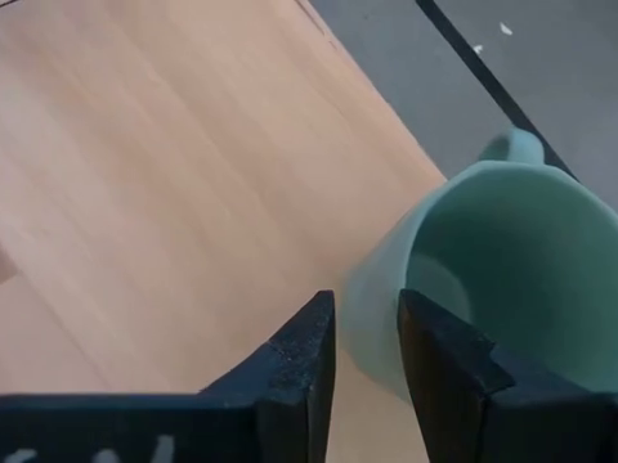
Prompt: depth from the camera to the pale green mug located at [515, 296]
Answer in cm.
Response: 18.7 cm

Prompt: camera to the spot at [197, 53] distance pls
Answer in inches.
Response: 8.8 in

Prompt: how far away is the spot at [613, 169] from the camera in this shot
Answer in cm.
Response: 119.1 cm

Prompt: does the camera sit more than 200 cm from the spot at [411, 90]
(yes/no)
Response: No

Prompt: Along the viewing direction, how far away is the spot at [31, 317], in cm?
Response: 31.2 cm

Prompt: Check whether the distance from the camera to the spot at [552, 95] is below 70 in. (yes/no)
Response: Yes

